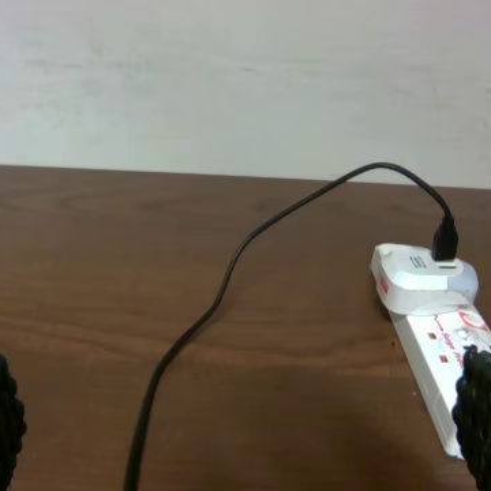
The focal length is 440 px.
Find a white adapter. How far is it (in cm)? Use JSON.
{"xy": [427, 288], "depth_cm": 31.9}
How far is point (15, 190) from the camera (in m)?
0.56
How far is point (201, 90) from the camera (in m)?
0.56
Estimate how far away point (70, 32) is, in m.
0.54
